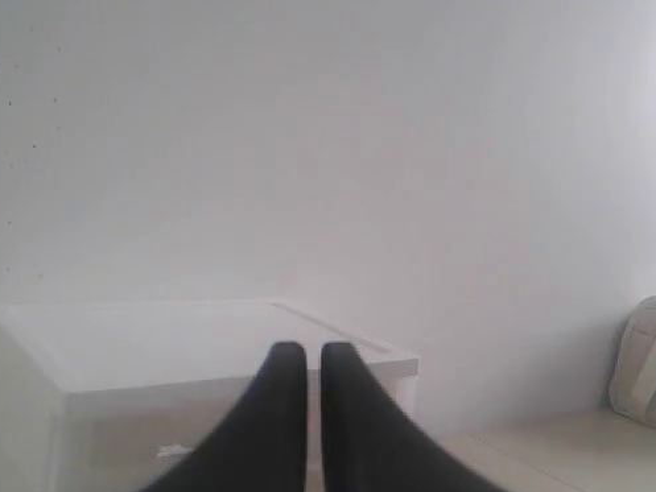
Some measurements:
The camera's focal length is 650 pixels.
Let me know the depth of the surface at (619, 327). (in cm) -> About 112.7 centimeters from the camera.
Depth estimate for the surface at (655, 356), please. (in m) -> I'd say 1.093 meters.
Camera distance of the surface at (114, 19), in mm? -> 576 millimeters, roughly.
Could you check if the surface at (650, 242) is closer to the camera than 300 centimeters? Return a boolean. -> True
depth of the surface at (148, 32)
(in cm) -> Approximately 59.6 centimeters.
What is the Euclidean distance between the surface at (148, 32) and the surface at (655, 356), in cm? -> Just about 94.1 centimeters.
